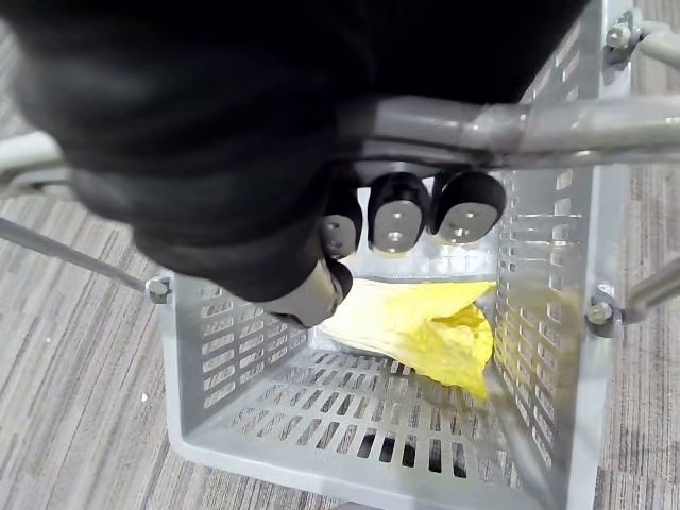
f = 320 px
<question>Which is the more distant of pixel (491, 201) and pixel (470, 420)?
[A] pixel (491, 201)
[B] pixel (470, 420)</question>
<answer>B</answer>
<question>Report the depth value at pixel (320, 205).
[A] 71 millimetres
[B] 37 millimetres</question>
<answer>A</answer>
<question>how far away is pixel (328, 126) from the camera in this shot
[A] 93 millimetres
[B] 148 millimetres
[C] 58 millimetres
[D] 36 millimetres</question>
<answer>C</answer>
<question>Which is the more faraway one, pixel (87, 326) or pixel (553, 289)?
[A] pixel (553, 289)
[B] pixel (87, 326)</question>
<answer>B</answer>
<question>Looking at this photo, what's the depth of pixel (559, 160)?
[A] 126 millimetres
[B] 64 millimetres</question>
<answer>B</answer>
